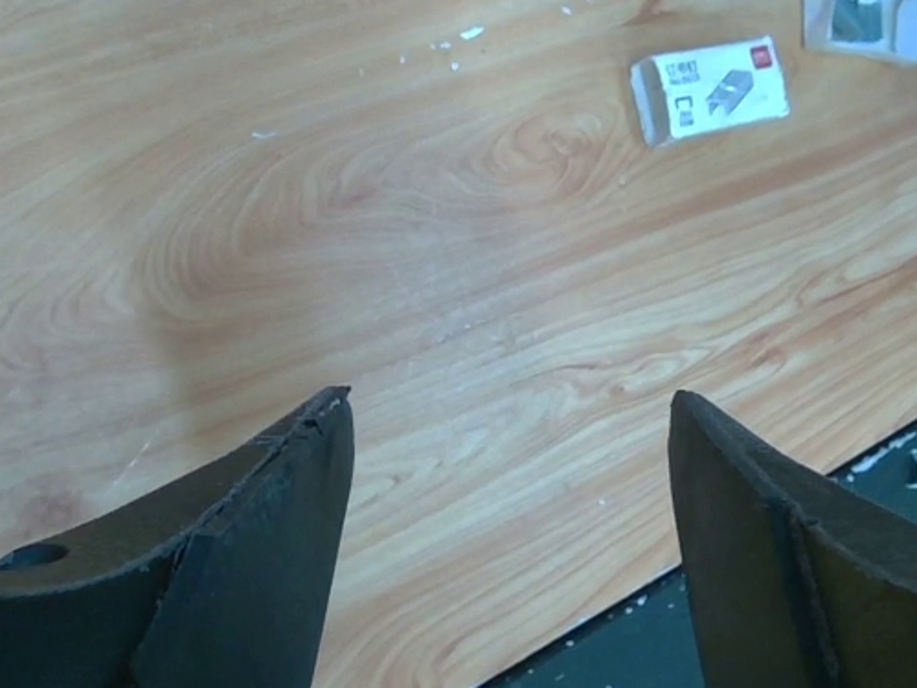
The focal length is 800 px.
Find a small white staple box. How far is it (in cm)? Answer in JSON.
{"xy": [704, 91], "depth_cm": 28.6}
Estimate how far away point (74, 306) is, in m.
0.226
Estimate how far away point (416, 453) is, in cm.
26.6
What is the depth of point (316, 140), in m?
0.252
